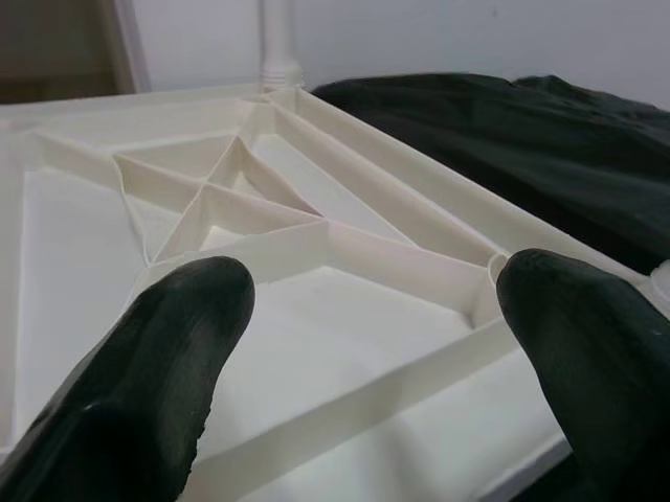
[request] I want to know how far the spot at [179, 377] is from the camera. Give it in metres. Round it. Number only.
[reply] 0.07
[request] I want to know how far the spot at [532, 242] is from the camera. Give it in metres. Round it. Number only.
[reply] 0.25
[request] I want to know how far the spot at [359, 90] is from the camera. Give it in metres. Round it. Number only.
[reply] 0.52
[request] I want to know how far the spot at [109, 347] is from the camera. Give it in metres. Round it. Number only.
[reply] 0.06
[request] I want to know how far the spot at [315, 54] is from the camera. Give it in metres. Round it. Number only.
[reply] 0.53
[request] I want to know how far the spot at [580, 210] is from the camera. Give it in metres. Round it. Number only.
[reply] 0.30
